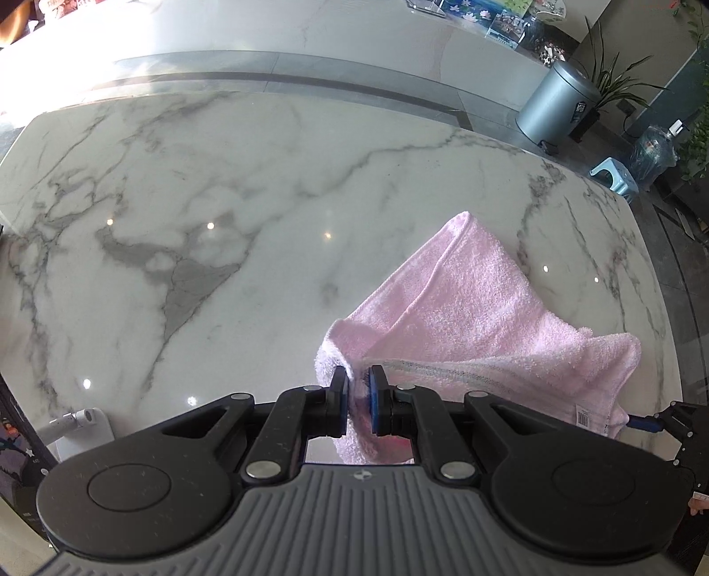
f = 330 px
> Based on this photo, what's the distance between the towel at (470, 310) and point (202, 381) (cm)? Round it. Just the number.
23
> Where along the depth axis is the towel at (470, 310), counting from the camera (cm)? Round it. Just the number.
28
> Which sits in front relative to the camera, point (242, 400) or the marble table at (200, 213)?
point (242, 400)
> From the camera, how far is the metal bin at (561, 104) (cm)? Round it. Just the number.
103
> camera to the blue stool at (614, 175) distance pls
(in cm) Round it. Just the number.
119
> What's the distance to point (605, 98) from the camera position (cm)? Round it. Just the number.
115
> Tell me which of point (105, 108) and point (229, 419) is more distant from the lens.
point (105, 108)
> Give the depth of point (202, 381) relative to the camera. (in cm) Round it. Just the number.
23
